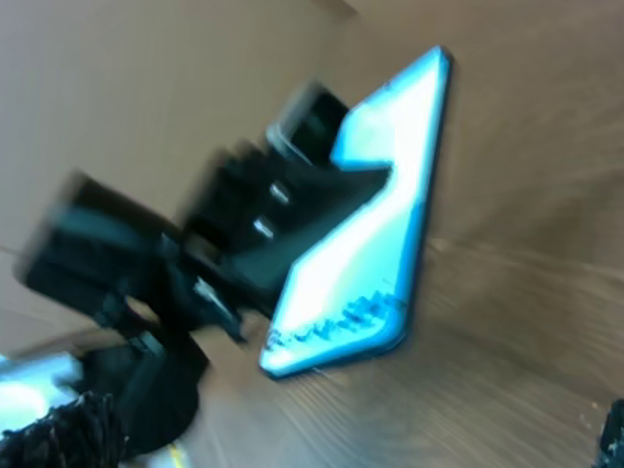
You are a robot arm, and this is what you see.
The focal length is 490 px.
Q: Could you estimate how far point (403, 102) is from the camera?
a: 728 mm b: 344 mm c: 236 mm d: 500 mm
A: c
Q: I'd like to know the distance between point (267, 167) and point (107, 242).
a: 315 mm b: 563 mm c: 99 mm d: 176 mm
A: c
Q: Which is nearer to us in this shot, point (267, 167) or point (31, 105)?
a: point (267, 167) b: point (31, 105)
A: a
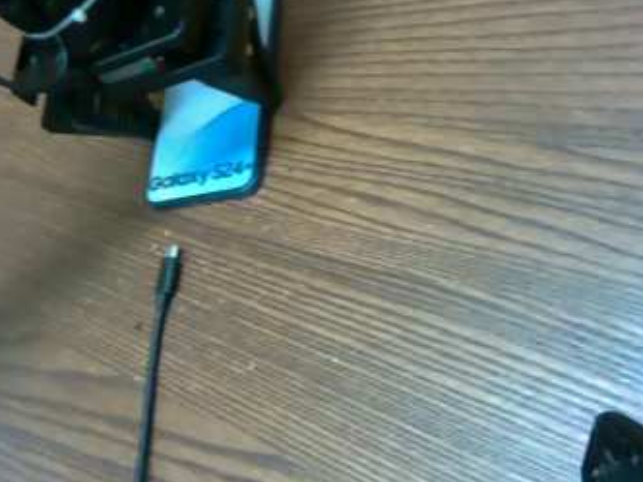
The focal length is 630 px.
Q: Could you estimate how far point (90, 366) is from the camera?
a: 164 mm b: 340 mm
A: b
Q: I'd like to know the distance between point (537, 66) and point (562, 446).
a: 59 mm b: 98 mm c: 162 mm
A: c
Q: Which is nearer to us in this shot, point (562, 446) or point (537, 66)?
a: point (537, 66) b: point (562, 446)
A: b
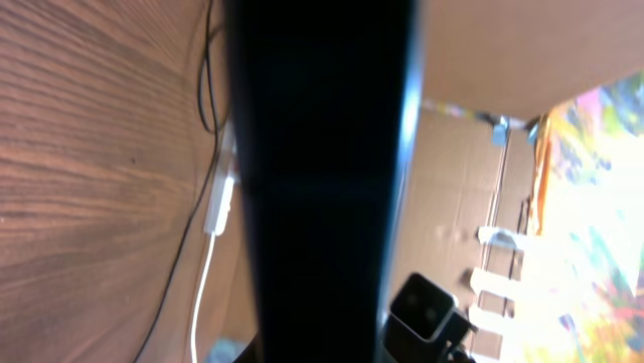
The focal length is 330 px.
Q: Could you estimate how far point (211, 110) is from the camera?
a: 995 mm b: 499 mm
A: b
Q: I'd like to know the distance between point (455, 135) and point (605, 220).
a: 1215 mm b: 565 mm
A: b
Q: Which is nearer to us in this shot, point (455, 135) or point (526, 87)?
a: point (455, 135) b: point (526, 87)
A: b
